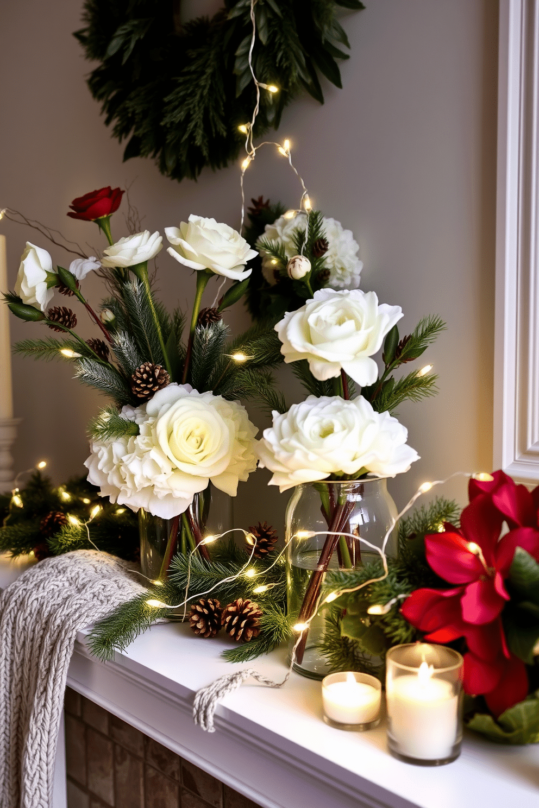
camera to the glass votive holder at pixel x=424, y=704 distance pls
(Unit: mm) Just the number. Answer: 661
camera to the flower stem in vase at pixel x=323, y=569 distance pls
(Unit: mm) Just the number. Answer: 798
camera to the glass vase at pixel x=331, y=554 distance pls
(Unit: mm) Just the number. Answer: 805
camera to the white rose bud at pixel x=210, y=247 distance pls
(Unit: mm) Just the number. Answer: 871
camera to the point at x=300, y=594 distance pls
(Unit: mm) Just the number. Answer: 825
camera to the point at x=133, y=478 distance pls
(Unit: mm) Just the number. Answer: 873
